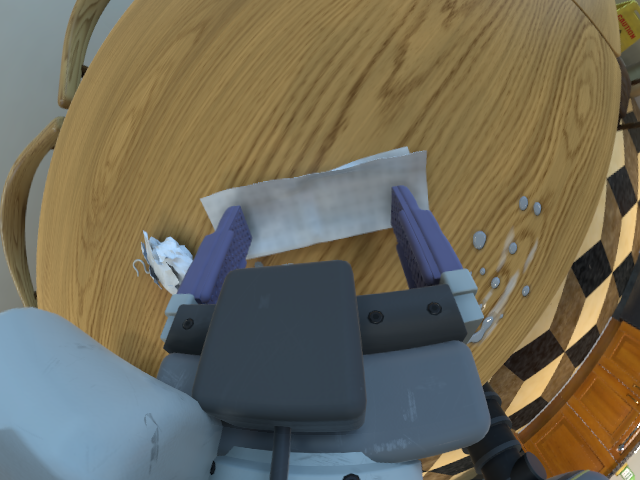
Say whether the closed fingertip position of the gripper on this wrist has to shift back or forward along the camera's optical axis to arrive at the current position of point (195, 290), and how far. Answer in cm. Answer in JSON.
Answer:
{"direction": "back", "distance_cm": 5.9}

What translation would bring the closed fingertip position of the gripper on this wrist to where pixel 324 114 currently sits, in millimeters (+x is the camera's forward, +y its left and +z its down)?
(2, -5, -71)

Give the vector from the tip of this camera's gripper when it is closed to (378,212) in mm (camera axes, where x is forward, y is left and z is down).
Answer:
(6, -41, -1)

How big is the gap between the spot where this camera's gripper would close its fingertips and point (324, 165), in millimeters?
36

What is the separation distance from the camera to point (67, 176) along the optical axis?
18.4cm

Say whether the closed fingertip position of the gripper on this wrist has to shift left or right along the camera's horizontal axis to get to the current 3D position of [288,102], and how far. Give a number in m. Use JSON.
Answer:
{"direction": "left", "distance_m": 0.021}

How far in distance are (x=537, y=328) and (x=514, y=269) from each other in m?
1.365

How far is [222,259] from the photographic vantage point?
0.116 m

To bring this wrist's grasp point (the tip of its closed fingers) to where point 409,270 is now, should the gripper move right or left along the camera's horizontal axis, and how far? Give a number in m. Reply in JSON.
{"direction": "right", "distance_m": 0.048}

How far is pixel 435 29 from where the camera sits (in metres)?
0.138

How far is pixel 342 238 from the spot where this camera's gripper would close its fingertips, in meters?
0.029

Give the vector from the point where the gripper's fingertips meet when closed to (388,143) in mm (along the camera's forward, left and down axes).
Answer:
(3, -50, -50)

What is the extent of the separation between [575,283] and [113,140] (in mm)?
1856

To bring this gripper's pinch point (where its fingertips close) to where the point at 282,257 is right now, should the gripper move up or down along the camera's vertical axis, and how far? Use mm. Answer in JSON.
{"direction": "down", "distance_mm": 30}

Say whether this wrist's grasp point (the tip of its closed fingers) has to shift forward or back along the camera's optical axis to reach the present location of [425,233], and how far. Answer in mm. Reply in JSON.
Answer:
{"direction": "back", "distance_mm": 52}

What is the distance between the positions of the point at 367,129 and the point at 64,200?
0.356 meters

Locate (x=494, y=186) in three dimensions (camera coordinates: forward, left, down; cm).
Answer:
(15.8, -13.6, -4.2)

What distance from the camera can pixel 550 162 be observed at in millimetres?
148

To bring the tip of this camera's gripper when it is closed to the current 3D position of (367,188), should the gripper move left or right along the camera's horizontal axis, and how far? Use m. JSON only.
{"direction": "right", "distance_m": 0.033}

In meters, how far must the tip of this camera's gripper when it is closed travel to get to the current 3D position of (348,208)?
0.022
